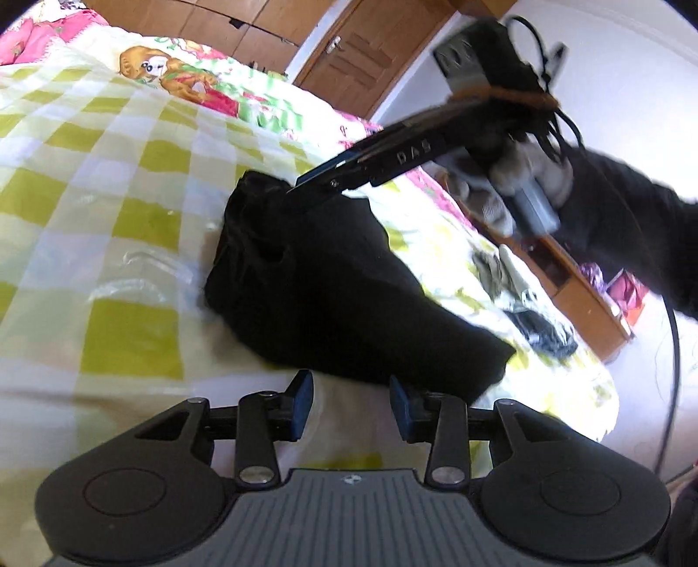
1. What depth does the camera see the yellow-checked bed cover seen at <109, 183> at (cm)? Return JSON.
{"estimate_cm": 20.8}
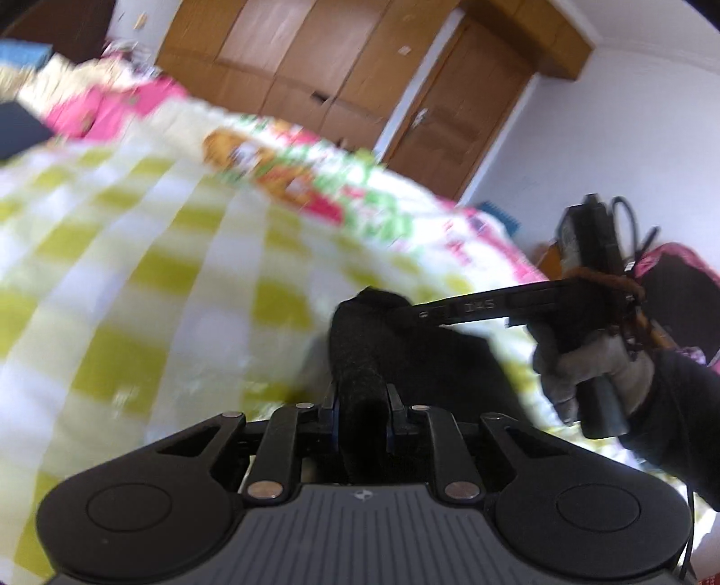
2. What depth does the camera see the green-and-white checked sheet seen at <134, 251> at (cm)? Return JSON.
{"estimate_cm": 25.2}
